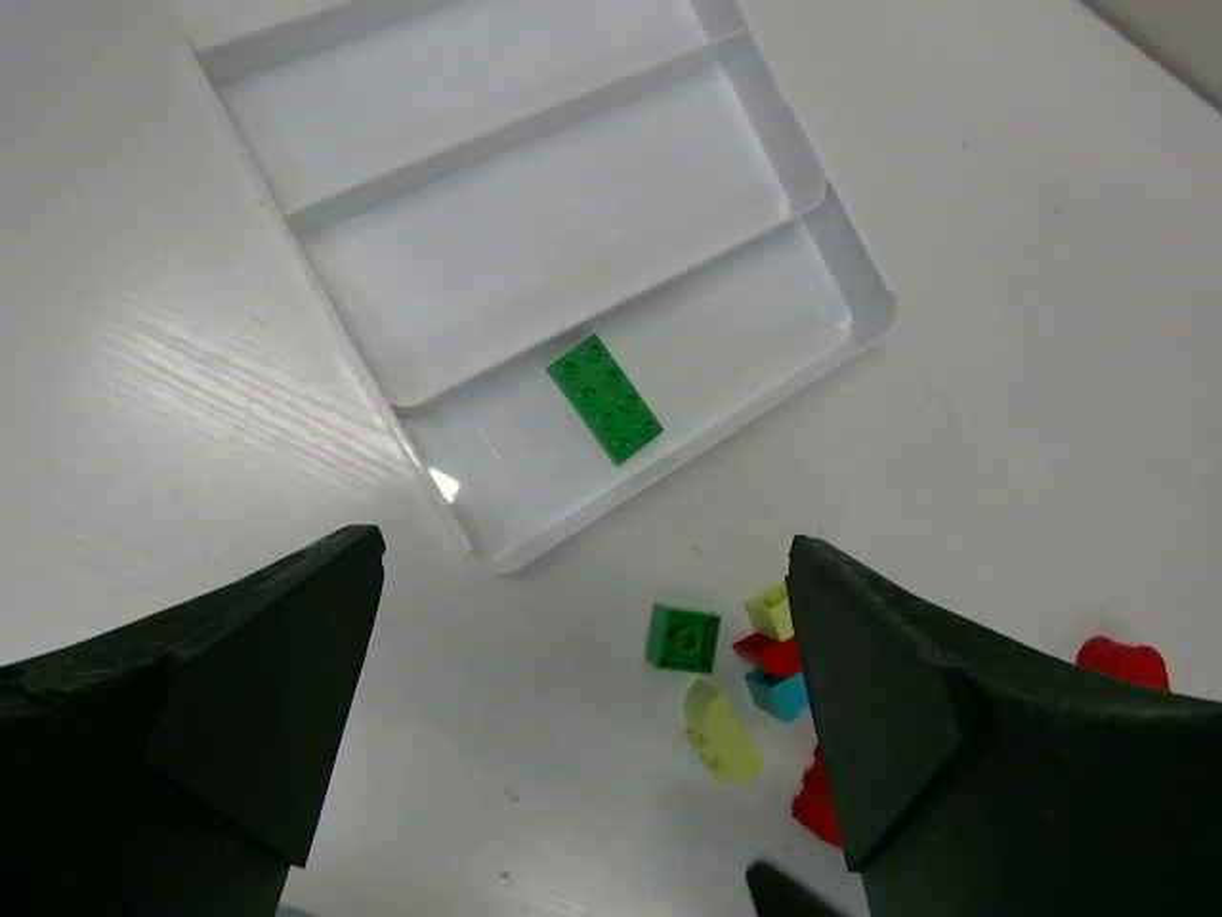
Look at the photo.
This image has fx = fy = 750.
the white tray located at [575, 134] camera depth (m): 0.40
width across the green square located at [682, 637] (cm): 4
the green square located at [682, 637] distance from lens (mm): 393
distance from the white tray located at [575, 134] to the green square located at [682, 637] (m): 0.27
